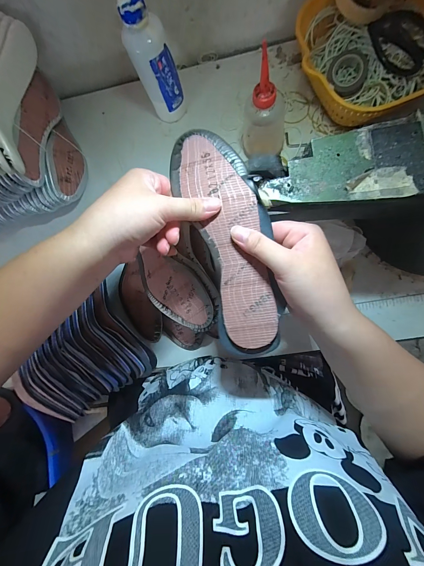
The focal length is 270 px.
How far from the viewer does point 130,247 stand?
23.3 centimetres

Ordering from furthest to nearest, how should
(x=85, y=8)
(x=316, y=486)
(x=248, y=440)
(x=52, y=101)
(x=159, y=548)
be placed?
(x=52, y=101)
(x=85, y=8)
(x=248, y=440)
(x=316, y=486)
(x=159, y=548)

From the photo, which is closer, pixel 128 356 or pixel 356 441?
pixel 356 441

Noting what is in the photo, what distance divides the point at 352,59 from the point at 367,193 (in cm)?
27.5

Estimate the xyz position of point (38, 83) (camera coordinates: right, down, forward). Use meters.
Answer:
(-0.258, -0.296, 0.396)

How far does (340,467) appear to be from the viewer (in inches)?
8.29

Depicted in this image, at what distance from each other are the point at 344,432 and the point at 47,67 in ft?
2.265

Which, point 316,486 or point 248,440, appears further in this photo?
point 248,440

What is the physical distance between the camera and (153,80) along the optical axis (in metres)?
0.379

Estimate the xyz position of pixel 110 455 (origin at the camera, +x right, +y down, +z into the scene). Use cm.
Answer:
(-8.9, 15.2, 23.5)

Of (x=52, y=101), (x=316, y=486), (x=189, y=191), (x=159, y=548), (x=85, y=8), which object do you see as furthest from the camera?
(x=52, y=101)

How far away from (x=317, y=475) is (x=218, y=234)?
0.213m

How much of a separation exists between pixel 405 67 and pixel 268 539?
0.564 m

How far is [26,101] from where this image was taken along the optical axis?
1.234 feet

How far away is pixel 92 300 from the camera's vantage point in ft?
1.407

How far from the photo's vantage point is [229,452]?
23.2 centimetres

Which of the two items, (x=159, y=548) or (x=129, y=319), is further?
(x=129, y=319)

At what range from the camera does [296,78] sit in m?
0.446

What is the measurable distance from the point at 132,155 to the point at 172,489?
48.8 centimetres

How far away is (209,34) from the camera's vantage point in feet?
1.426

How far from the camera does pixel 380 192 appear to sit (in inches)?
9.67

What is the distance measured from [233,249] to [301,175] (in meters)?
0.097

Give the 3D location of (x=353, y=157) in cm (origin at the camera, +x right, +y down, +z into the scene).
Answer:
(13.3, -11.9, 25.2)
